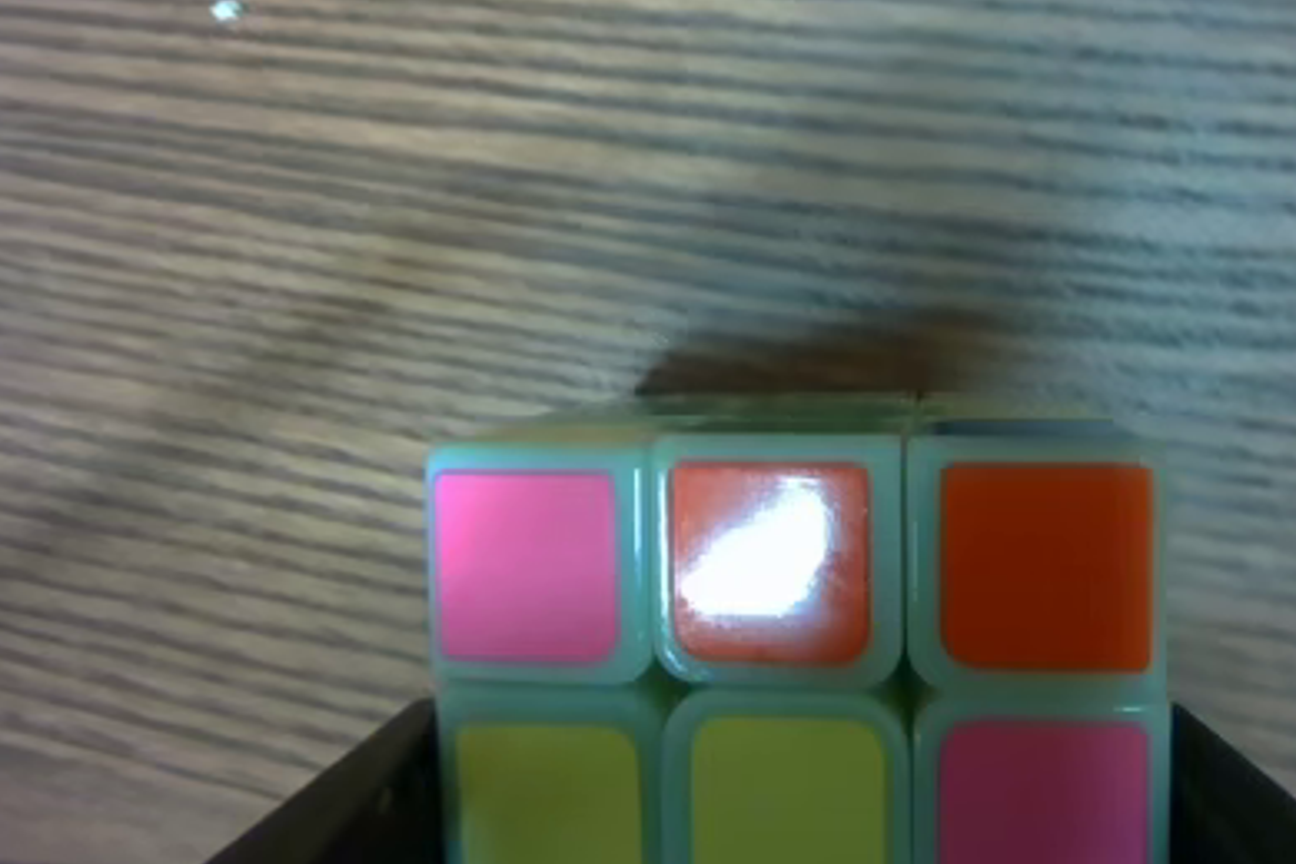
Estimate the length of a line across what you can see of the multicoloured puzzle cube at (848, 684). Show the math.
Actual size: about 5.5 cm
Endpoints: (436, 684), (1164, 684)
Size in the image = 1164 - 436 = 728 px
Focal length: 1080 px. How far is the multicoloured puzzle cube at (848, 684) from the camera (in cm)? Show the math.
Depth = focal length * actual size / size in the image = 1080 * 5.5 / 728 = 8.2 cm
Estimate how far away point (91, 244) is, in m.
0.151
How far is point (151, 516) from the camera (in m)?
0.151
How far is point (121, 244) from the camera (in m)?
0.150
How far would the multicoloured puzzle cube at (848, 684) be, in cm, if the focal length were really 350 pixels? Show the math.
Depth = focal length * actual size / size in the image = 350 * 5.5 / 728 = 2.6 cm
